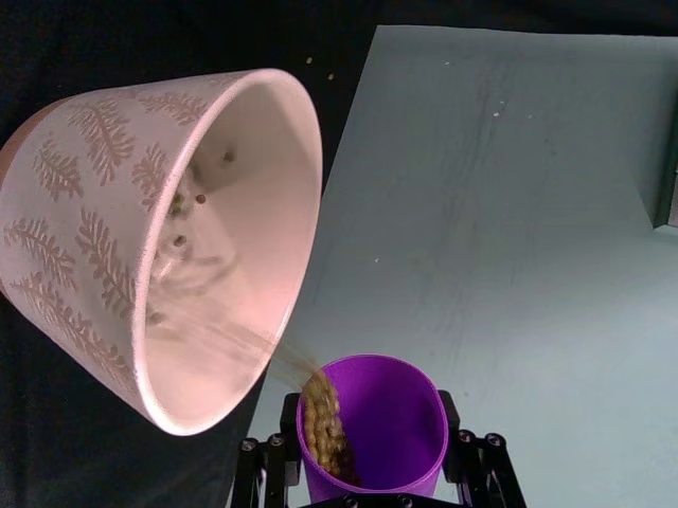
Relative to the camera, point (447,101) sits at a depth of 78.9 centimetres.
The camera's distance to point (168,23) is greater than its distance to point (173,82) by 7.6 centimetres.
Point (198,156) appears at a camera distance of 19.8 centimetres.
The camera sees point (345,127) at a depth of 81.3 centimetres.
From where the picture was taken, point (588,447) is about 64.5 centimetres away.
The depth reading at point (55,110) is 13.5 centimetres.
